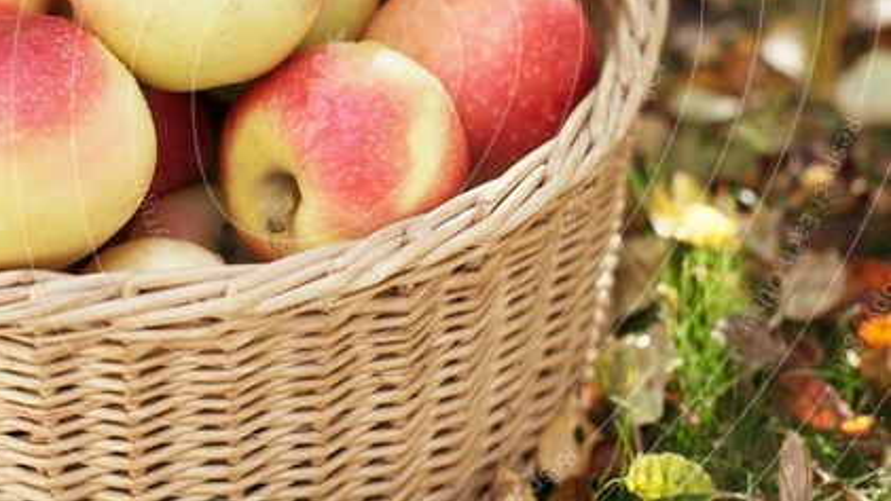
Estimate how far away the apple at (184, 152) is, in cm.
133.6
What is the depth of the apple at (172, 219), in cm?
133.8
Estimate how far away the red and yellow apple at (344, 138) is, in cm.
129.8
